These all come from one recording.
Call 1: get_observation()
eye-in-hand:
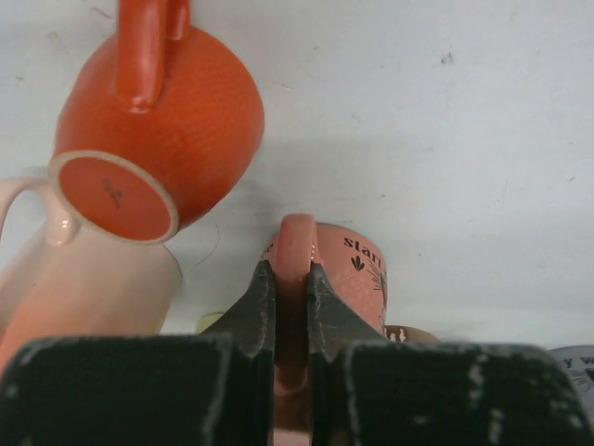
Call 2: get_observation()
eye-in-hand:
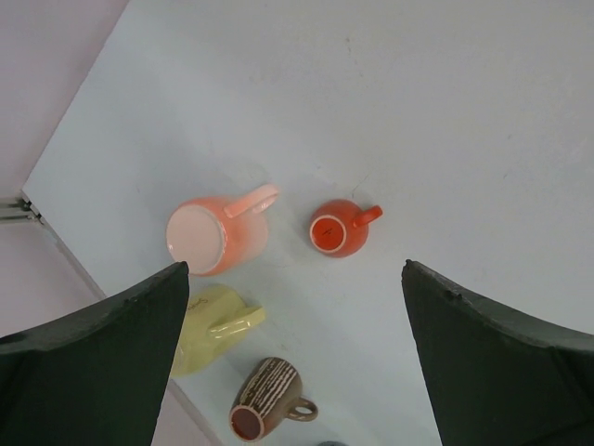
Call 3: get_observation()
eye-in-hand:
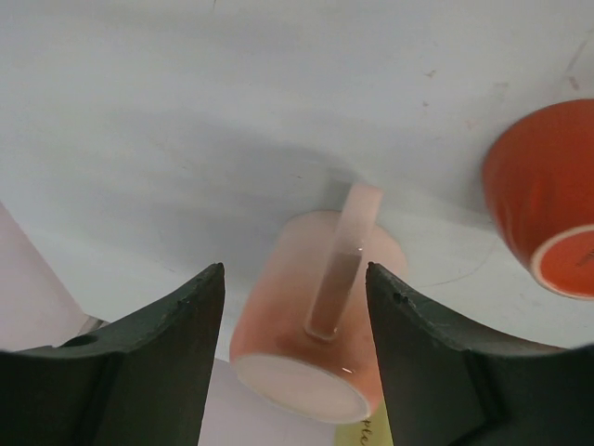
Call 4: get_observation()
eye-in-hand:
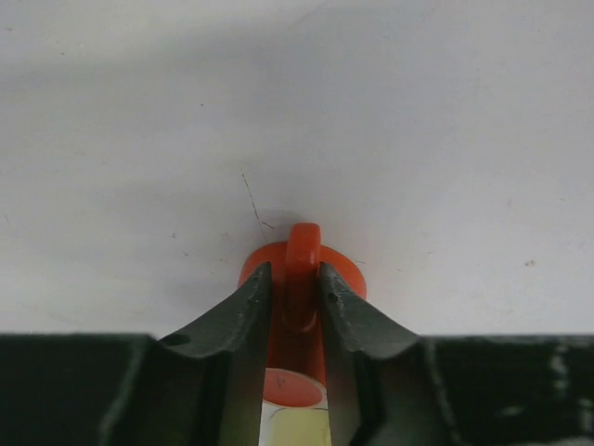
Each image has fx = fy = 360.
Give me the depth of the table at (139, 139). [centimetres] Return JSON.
{"answer_cm": 14.5}
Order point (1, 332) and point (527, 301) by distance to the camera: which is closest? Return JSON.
{"answer": "point (527, 301)"}
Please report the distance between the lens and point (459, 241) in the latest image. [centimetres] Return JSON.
{"answer_cm": 15.3}
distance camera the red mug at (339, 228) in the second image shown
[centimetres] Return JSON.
{"answer_cm": 35.7}
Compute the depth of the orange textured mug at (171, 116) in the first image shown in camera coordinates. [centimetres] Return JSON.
{"answer_cm": 9.9}
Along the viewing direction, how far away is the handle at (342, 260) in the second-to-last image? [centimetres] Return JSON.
{"answer_cm": 15.8}
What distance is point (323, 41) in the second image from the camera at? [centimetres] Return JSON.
{"answer_cm": 39.5}
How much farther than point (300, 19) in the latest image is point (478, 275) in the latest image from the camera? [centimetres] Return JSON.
{"answer_cm": 5.8}
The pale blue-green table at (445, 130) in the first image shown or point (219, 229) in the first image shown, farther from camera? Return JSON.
{"answer": "point (219, 229) in the first image shown"}
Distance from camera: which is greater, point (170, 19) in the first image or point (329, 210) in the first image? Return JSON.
{"answer": "point (329, 210) in the first image"}
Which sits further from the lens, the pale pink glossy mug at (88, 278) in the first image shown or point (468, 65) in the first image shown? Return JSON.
{"answer": "pale pink glossy mug at (88, 278) in the first image shown"}
